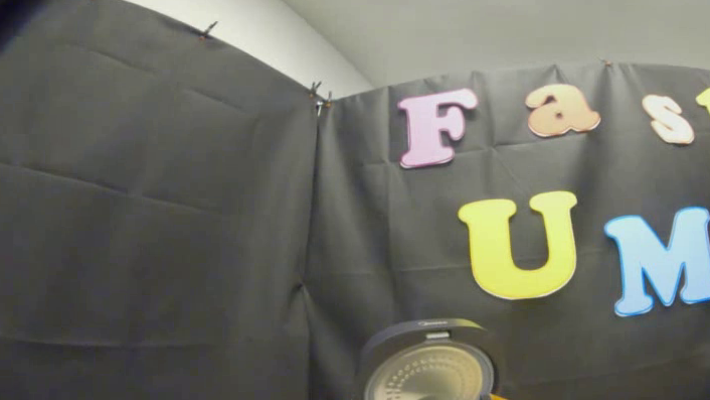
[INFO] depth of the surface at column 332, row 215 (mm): 1237
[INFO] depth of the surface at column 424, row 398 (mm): 432
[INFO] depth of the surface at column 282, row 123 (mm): 1373
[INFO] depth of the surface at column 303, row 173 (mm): 1349
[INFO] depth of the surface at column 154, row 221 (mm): 790
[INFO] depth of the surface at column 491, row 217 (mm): 949
